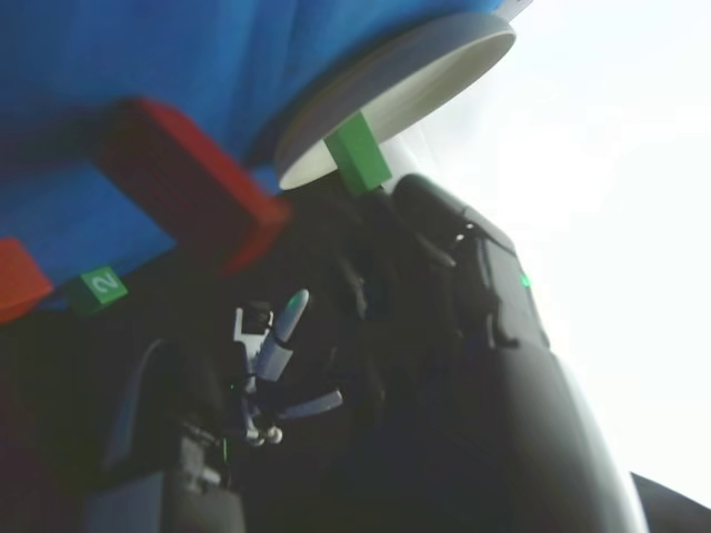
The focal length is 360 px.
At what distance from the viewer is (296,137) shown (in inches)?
8.30

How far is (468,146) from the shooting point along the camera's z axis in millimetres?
490

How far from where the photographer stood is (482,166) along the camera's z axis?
1.623ft

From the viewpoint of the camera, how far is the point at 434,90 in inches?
12.71

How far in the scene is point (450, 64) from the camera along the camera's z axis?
296mm
